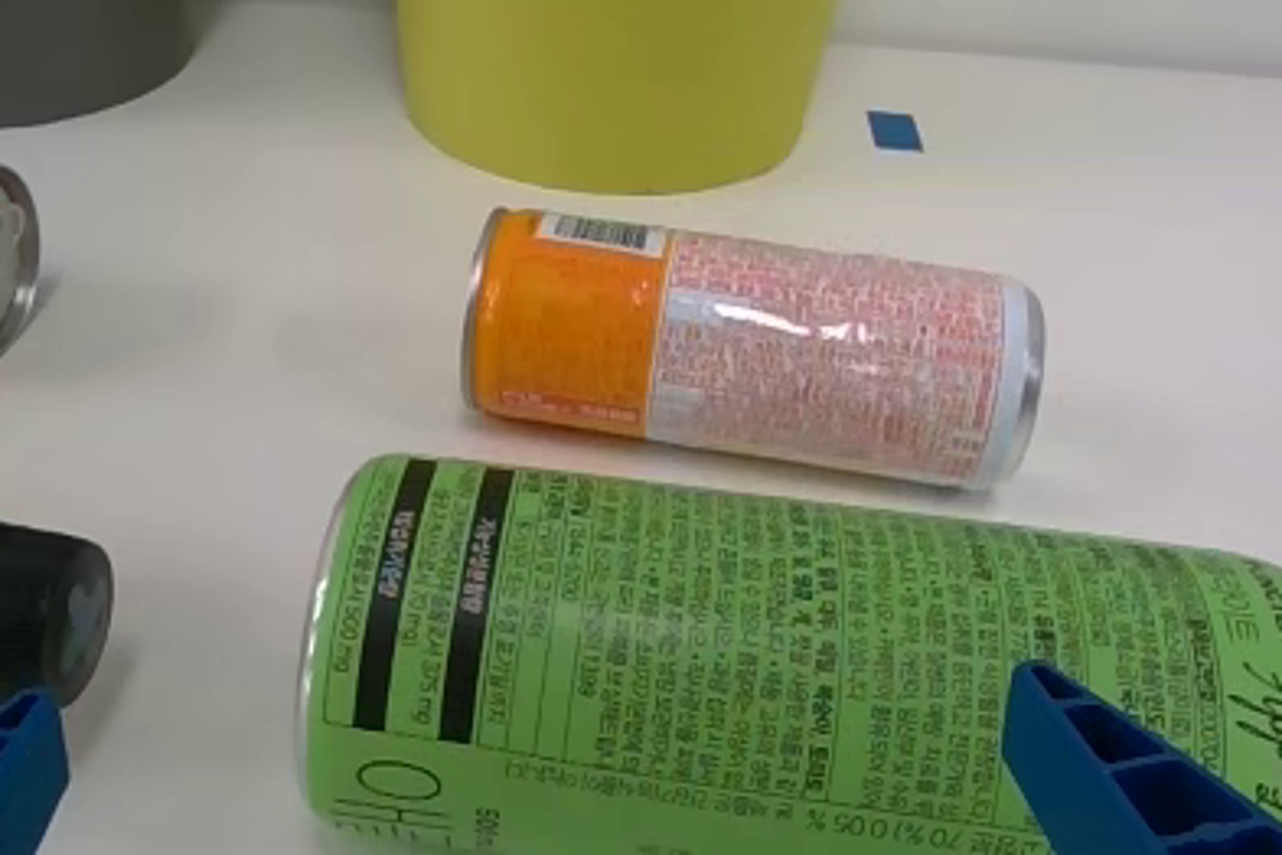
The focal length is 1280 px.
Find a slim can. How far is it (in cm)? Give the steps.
Location: (875, 363)
Edge pixels: (467, 303), (1038, 390)
Apparent span = √((1038 - 467)² + (390 - 303)²) = 578 px
Physical span ≈ 13.2 cm
Distance = focal length · physical span / apparent span = 1280 · 13.2 / 578 = 29.2 cm
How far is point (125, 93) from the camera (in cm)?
49.0
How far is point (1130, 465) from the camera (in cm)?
33.1
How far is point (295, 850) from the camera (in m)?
0.22
